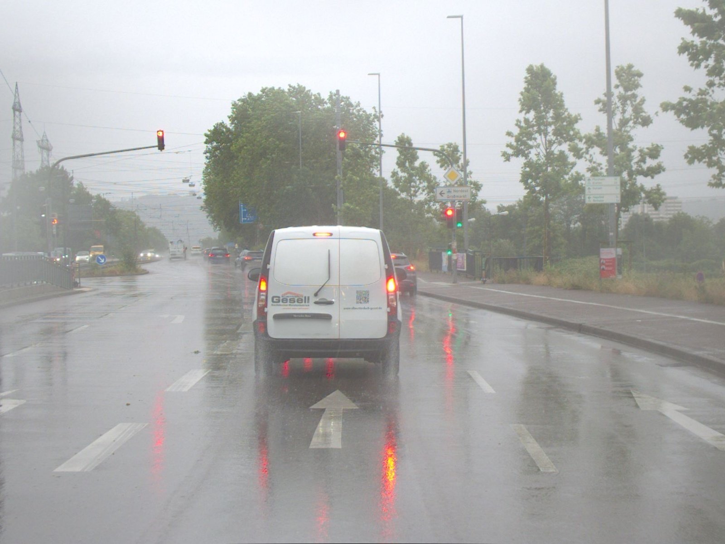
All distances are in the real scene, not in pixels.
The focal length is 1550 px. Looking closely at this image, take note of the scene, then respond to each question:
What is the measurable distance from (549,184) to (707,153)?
2454cm

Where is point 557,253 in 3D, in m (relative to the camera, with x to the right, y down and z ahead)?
(7.54, -0.73, 60.08)

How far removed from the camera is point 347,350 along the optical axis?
17662mm

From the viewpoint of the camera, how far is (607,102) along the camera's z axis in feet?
162

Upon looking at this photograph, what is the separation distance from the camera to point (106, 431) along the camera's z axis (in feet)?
41.0

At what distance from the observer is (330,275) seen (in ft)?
58.0

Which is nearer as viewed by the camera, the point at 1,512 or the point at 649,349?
the point at 1,512

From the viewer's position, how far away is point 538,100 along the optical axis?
59688 mm

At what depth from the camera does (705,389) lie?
16.6 meters

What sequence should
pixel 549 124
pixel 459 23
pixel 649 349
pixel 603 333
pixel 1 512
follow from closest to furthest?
pixel 1 512 → pixel 649 349 → pixel 603 333 → pixel 549 124 → pixel 459 23

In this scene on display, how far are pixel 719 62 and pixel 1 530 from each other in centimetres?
2975

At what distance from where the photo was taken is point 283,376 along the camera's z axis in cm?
1784

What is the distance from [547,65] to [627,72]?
10.8 m

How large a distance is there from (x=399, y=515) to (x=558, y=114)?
143 ft

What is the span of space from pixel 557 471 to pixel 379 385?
7185 mm

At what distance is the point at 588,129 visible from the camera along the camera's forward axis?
60019 mm

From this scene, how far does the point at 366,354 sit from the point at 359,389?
481 millimetres

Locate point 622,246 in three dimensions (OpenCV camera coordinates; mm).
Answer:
(7396, -707, 44189)

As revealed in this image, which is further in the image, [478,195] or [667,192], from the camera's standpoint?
[478,195]

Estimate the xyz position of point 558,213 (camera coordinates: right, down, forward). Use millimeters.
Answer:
(7551, -2234, 60041)

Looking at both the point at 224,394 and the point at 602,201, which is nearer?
the point at 224,394

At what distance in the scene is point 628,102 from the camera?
4966 centimetres

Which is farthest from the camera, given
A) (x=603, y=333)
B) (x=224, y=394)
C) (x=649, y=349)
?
(x=603, y=333)
